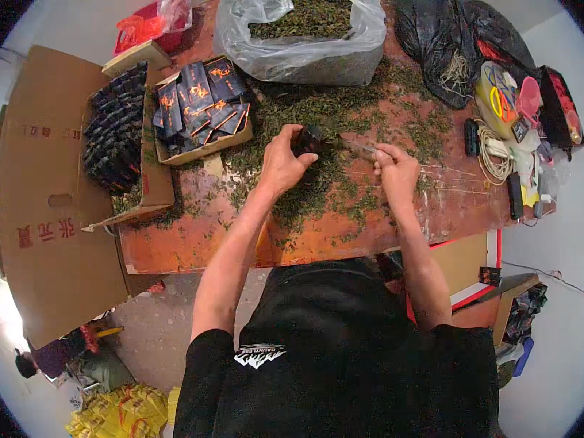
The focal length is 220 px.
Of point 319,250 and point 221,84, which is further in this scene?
point 319,250

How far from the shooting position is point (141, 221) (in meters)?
0.511

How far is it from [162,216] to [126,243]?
0.577 feet

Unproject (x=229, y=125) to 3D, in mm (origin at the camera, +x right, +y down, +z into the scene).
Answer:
(-122, -184, 400)

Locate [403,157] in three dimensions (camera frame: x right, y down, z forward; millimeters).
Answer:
(194, -108, 345)

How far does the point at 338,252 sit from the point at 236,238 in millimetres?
260

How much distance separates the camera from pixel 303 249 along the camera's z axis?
1.685 feet

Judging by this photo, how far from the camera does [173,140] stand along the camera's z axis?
1.507ft

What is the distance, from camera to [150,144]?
400 mm

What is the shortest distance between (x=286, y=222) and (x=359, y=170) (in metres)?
0.206

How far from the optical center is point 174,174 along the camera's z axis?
49.7cm

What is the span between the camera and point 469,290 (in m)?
0.735

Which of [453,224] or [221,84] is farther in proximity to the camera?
[453,224]

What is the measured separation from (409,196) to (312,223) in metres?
0.228

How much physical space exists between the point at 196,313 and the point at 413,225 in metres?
0.382

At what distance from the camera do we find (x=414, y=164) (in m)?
0.341

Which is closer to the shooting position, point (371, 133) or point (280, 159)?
point (280, 159)

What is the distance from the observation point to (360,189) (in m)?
0.495

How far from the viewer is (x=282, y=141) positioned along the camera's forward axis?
374 mm

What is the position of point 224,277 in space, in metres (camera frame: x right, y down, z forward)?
(-0.105, 0.089, 0.325)

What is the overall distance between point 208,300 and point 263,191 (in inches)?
7.72
